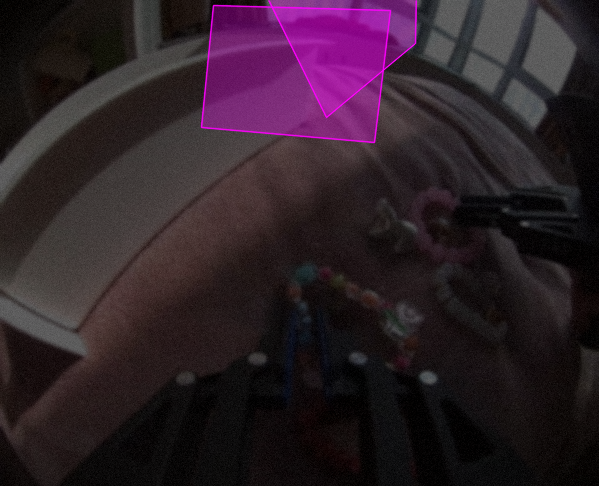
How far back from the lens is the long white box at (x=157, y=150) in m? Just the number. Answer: 0.095
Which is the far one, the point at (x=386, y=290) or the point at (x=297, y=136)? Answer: point at (x=297, y=136)
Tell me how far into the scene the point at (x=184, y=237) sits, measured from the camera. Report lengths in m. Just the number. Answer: 0.131
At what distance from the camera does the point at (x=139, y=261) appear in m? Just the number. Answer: 0.120
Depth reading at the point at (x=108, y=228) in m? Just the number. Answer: 0.091
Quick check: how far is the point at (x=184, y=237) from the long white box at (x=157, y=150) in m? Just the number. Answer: 0.057
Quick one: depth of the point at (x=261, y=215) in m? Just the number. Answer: 0.143
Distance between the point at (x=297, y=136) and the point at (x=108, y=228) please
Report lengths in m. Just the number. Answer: 0.176
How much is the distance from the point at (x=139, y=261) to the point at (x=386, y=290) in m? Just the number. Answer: 0.153
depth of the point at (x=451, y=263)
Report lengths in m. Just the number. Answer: 0.136
